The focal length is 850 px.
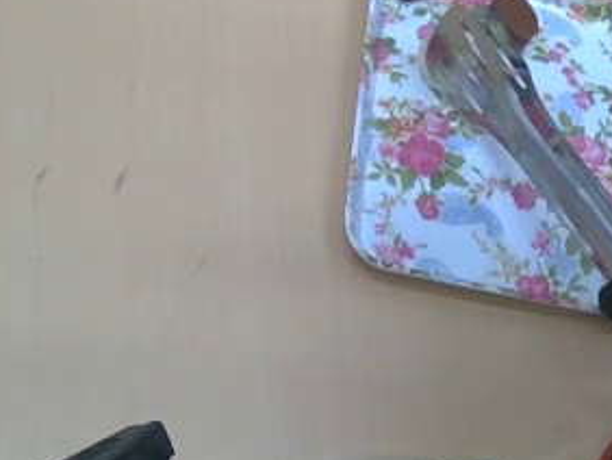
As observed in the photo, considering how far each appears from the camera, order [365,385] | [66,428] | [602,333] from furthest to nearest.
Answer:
[602,333]
[365,385]
[66,428]

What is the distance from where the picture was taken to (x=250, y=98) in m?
0.44

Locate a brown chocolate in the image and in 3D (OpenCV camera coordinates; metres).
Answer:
[511,20], at (0.113, -0.114, 0.473)

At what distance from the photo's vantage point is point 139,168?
1.343ft

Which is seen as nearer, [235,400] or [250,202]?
[235,400]

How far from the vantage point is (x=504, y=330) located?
40.0cm

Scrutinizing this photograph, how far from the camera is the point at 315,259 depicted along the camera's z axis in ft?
1.32

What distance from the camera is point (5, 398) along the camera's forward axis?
0.35m

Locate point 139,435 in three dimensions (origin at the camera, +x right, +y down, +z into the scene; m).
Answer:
(-0.027, 0.033, 0.140)

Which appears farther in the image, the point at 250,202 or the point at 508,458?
the point at 250,202

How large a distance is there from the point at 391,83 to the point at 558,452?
0.21 meters

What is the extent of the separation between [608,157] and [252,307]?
0.21m

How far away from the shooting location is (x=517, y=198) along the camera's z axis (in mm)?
434

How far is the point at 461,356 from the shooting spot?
0.39 metres

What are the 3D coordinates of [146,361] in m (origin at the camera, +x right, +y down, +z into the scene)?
(-0.066, 0.056, 0.367)

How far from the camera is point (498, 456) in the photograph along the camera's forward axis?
37.0 centimetres

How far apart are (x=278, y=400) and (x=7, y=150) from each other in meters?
0.16

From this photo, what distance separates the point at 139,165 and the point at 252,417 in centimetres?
12.9
